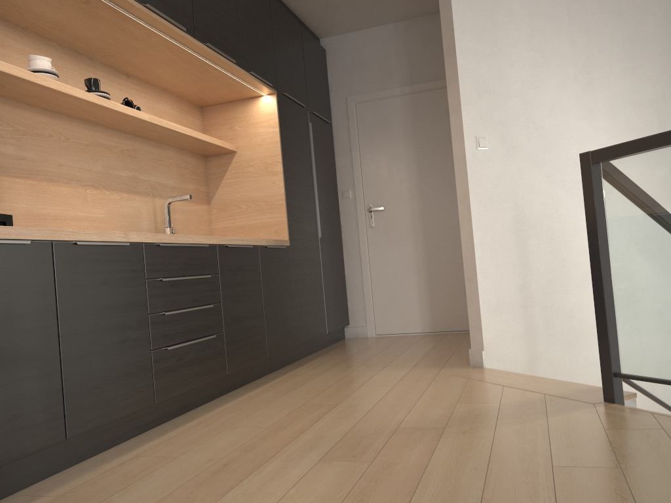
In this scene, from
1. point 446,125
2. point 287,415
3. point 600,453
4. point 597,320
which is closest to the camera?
point 600,453

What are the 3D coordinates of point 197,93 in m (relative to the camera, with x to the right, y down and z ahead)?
(-0.93, -1.06, 3.91)

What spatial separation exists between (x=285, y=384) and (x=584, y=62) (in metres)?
2.77

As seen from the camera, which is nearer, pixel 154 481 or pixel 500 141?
pixel 154 481

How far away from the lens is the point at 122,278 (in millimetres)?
2351

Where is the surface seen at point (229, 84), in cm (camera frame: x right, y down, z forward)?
(-69, -109, 378)

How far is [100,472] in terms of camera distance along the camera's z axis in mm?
1981

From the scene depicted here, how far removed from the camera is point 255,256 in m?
3.50

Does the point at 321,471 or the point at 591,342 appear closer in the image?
the point at 321,471

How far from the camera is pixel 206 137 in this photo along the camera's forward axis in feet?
12.3

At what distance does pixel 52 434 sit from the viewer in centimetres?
195

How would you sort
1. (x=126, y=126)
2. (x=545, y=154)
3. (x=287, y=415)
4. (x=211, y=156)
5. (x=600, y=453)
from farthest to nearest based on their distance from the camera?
(x=211, y=156) → (x=545, y=154) → (x=126, y=126) → (x=287, y=415) → (x=600, y=453)

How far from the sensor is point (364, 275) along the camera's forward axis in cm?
511

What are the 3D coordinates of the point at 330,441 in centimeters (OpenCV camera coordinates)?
(-2, 69, 211)

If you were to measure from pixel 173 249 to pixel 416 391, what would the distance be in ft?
4.38

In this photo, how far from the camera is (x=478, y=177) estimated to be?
3.30 metres

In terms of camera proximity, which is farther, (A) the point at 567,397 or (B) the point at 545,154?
(B) the point at 545,154

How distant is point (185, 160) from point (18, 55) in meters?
1.38

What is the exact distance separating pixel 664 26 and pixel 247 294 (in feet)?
11.5

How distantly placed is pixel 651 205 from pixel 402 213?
2.96m

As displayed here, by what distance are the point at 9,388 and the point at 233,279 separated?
151 cm

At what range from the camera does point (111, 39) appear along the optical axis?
294cm

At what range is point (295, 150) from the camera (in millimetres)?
4297
